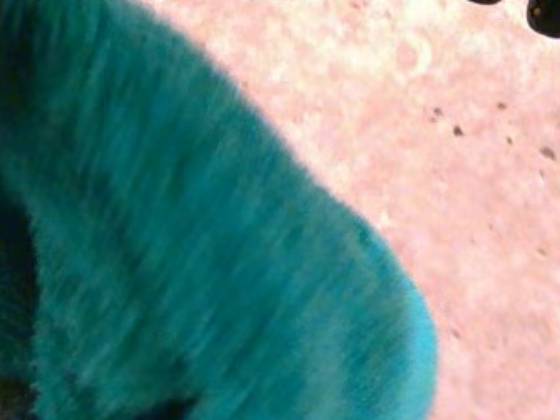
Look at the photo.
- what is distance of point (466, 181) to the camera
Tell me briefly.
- Point (466, 181) is at a depth of 536 mm.
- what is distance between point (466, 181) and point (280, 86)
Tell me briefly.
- The Euclidean distance from point (466, 181) to point (280, 86) measures 174 mm.
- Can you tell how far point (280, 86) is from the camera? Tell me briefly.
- Seen from the camera, point (280, 86) lies at a depth of 546 mm.
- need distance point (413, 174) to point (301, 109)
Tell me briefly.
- In the real scene, point (413, 174) and point (301, 109) are separated by 108 mm, point to point.
